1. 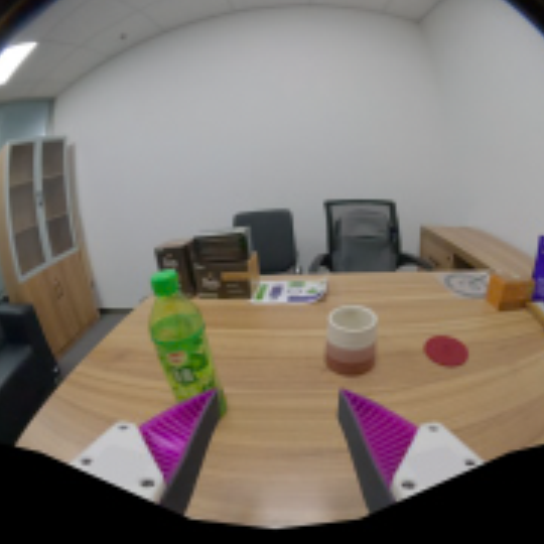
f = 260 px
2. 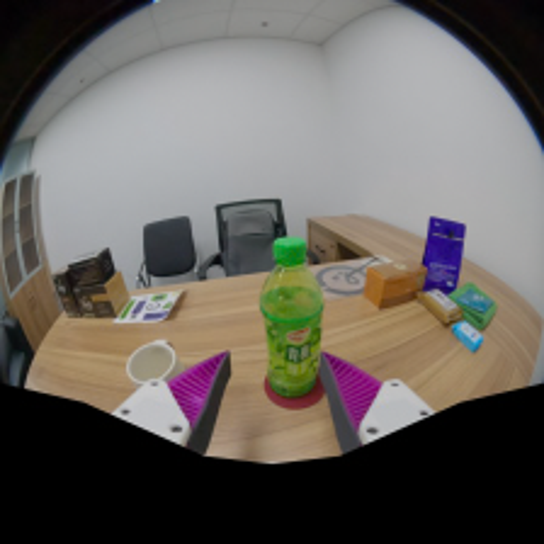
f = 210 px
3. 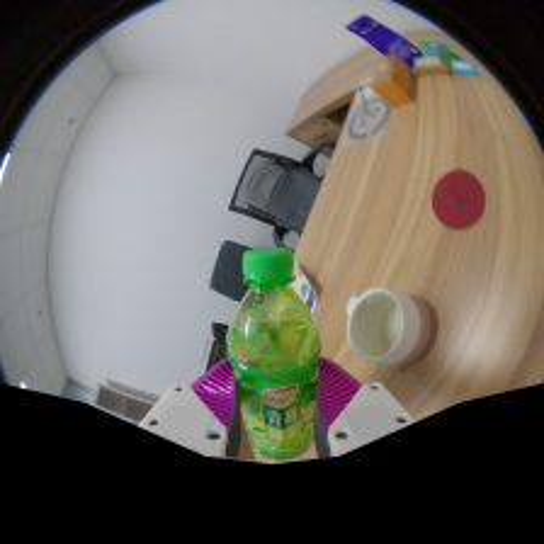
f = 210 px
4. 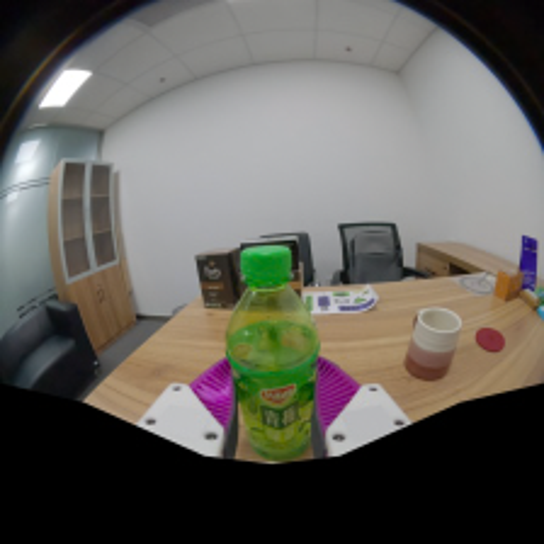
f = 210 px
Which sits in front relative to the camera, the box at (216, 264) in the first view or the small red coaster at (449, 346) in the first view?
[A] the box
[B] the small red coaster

[B] the small red coaster

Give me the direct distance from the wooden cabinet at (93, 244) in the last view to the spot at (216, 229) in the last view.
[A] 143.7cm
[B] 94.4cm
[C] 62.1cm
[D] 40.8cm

[A] 143.7cm

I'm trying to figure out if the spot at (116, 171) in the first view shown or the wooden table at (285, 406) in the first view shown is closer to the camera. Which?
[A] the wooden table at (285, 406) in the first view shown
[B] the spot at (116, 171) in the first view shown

[A] the wooden table at (285, 406) in the first view shown

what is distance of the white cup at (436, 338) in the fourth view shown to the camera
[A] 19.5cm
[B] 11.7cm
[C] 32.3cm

[A] 19.5cm

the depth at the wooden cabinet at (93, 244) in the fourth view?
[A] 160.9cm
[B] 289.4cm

[A] 160.9cm

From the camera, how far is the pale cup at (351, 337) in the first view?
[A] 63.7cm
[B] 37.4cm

[B] 37.4cm

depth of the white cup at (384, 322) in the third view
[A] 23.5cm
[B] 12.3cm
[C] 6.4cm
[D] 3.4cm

[A] 23.5cm

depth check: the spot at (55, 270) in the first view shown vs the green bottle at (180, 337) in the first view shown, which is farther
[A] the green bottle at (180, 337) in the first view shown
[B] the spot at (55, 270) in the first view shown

[B] the spot at (55, 270) in the first view shown

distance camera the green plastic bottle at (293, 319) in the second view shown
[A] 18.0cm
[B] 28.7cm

[A] 18.0cm

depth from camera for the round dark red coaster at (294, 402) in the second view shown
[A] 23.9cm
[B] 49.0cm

[A] 23.9cm

